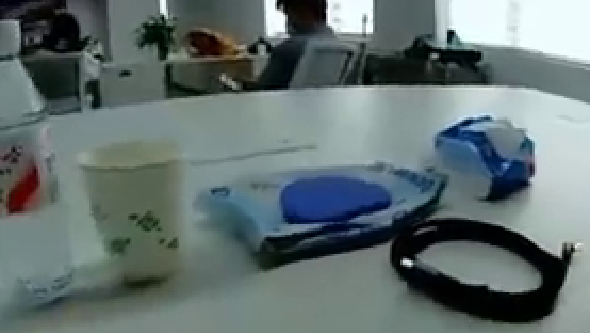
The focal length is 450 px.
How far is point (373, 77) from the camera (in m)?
2.974
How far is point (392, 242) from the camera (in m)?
0.324
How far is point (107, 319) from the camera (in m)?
0.261
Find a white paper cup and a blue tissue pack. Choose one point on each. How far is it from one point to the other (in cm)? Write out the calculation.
White paper cup: pixel (135, 180), depth ≈ 26.5 cm
Blue tissue pack: pixel (488, 148), depth ≈ 43.1 cm
Difference across the image ≈ 34.1 cm
Depth difference = 43.1 - 26.5 = 16.6 cm
Distance = √(difference across the image² + depth difference²) = √(34.1² + 16.6²) = 37.9 cm
